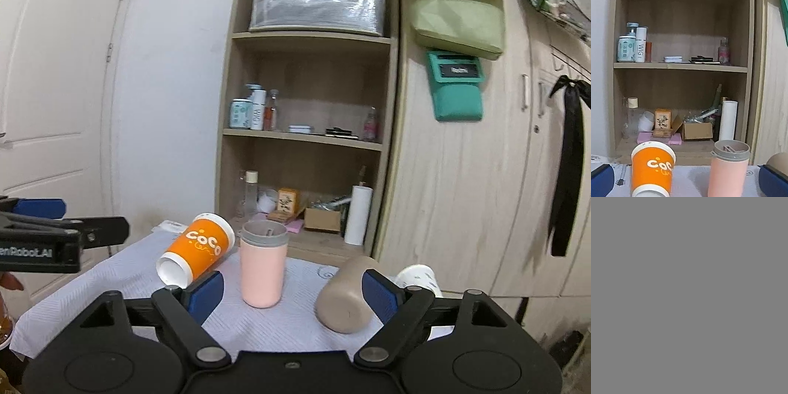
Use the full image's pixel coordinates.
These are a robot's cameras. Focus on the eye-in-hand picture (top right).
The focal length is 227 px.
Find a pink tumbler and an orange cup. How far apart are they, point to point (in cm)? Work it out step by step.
Pink tumbler: pixel (728, 174), depth ≈ 33.5 cm
Orange cup: pixel (652, 177), depth ≈ 34.6 cm
Gap in the image plane ≈ 11.8 cm
Depth gap = 34.6 - 33.5 = 1.1 cm
Distance = sqrt(gap in the image plane^2 + depth gap^2) = sqrt(11.8^2 + 1.1^2) = 11.9 cm
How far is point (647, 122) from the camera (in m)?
0.939
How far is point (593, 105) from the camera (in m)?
1.063
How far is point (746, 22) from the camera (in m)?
0.728
